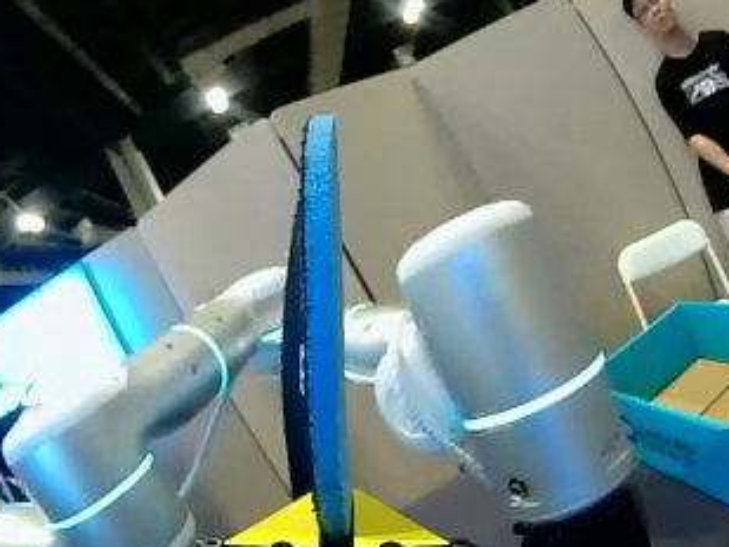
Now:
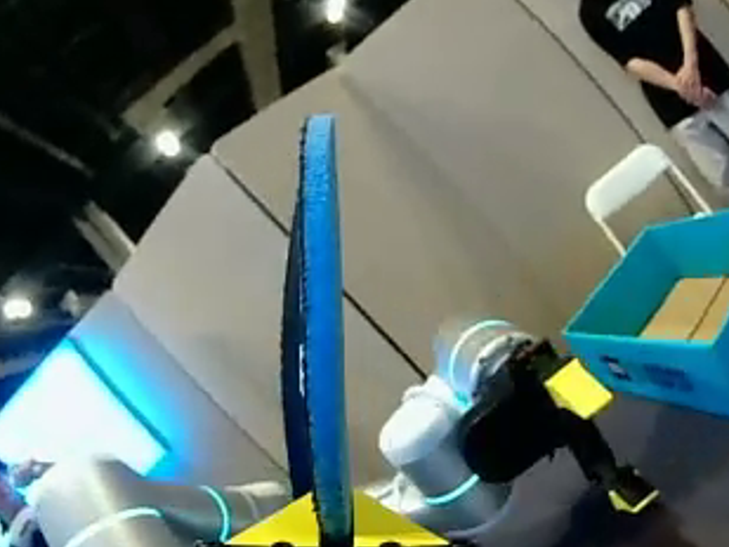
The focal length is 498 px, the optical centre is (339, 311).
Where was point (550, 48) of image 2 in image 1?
[622, 103]
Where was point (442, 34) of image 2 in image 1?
[520, 62]
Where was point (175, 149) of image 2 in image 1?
[223, 107]
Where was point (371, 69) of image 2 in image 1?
[441, 78]
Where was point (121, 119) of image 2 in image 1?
[179, 64]
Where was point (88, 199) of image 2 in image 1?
[126, 134]
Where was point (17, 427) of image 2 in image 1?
[5, 339]
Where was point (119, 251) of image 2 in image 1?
[144, 192]
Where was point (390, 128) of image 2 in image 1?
[447, 140]
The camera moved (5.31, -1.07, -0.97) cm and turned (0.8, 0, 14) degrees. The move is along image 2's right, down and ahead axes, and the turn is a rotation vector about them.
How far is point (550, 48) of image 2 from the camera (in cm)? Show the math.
Match in image 1: (622, 103)
Lens distortion: too large to triangulate
Depth by eye ≈ 175.9 cm
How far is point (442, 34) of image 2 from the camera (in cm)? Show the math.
Match in image 1: (520, 62)
Lens distortion: too large to triangulate
Depth by eye ≈ 182.5 cm
